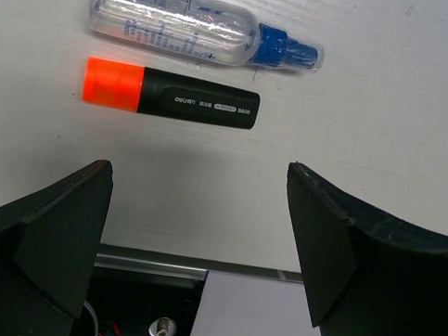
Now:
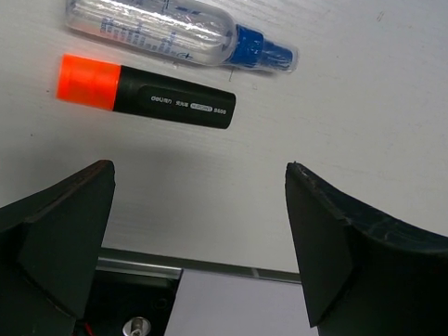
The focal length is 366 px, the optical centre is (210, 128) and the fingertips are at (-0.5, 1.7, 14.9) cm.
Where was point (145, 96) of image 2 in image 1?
[168, 97]
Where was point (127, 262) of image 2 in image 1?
[152, 262]
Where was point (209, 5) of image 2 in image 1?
[231, 4]
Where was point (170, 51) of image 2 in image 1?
[193, 52]
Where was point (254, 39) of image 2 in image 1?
[278, 37]
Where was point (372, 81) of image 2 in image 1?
[401, 78]
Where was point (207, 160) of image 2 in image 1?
[230, 160]
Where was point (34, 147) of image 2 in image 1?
[61, 149]
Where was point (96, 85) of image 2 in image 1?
[121, 87]
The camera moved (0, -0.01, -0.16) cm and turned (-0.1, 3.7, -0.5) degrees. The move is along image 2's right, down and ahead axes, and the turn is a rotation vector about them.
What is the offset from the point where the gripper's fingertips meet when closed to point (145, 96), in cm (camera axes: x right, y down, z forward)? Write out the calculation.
Same point in image 1: (168, 97)
Lens distortion: small
Without the rotation = (168, 97) rotated by (0.1, -3.7, 0.5) degrees = (144, 96)
Disparity in x = 144 - 145 = -1 px, too small to triangulate
Estimated depth ≈ 21.2 cm
Right of the camera = (x - centre x) * depth / focal length = (145 - 210) * 21.2 / 366 = -3.8 cm
Down from the camera = (y - centre y) * depth / focal length = (96 - 128) * 21.2 / 366 = -1.9 cm
Offset = (right, down, depth) - fingertips = (-3.8, -1.9, 21.2) - (-0.5, 1.7, 14.9) = (-3.3, -3.6, 6.3) cm
Between the fingers? no
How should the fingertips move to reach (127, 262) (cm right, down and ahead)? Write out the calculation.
Same point in image 1: (152, 262)
Lens distortion: small
Without the rotation = (152, 262) rotated by (0.1, -3.7, 0.5) degrees = (126, 262)
Disparity in x = 126 - 127 = -1 px, too small to triangulate
Estimated depth ≈ 25.5 cm
Right of the camera = (x - centre x) * depth / focal length = (127 - 210) * 25.5 / 366 = -5.8 cm
Down from the camera = (y - centre y) * depth / focal length = (262 - 128) * 25.5 / 366 = 9.3 cm
Offset = (right, down, depth) - fingertips = (-5.8, 9.3, 25.5) - (-0.5, 1.7, 14.9) = (-5.3, 7.6, 10.6) cm
Between the fingers? no
